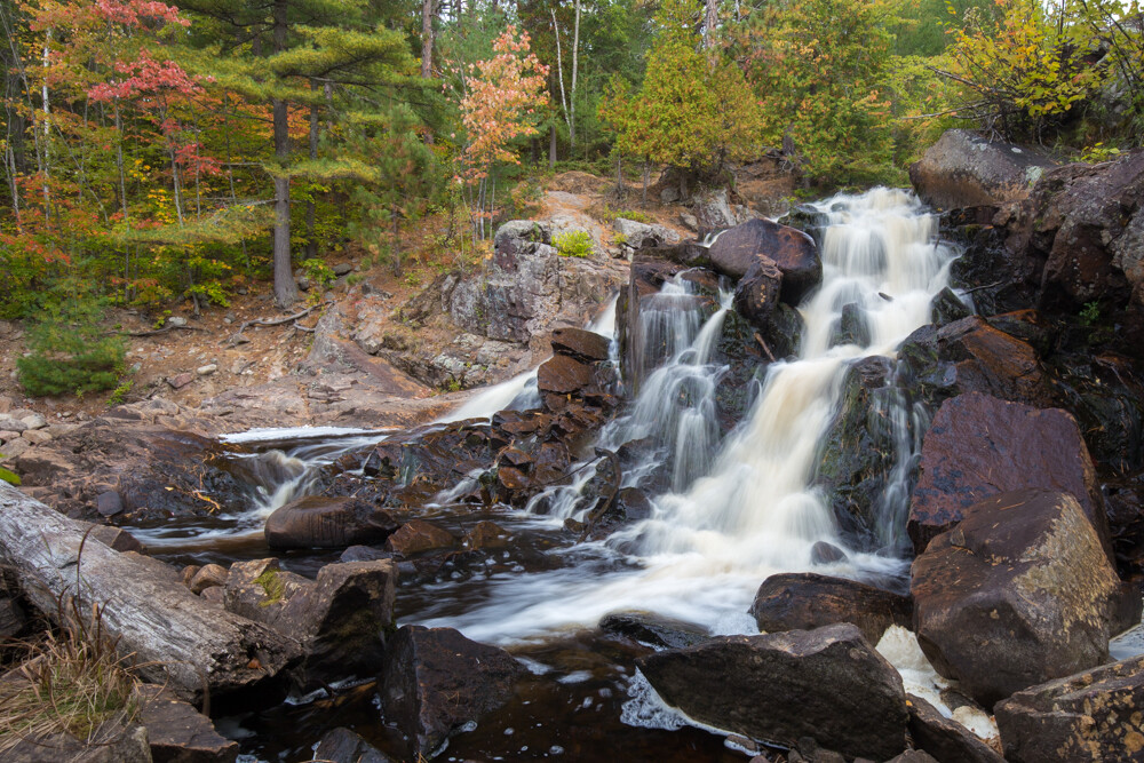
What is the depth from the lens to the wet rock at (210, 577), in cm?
480.1
